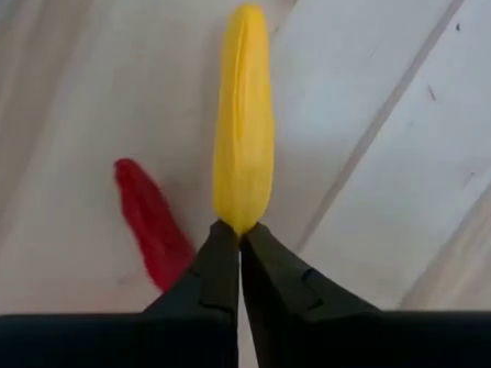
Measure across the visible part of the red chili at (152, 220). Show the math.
Physical span ≈ 1.4 cm
Edge pixels: (131, 230), (171, 213)
Span in pixels = sqrt((171 - 131)^2 + (230 - 213)^2) = 43 px
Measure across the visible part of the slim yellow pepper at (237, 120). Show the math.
Physical span ≈ 1.6 cm
Edge pixels: (216, 120), (272, 120)
Span in pixels = 272 - 216 = 56 px
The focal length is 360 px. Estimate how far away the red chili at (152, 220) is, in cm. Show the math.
Depth = focal length * physical span / span in pixels = 360 * 1.4 / 43 = 11.7 cm
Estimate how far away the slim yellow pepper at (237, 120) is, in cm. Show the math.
Depth = focal length * physical span / span in pixels = 360 * 1.6 / 56 = 10.3 cm
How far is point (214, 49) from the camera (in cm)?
10.9
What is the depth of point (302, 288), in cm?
6.6
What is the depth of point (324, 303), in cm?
6.0
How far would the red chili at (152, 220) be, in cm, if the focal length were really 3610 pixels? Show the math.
Depth = focal length * physical span / span in pixels = 3610 * 1.4 / 43 = 117.5 cm
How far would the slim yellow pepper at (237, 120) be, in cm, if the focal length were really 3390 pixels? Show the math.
Depth = focal length * physical span / span in pixels = 3390 * 1.6 / 56 = 96.9 cm
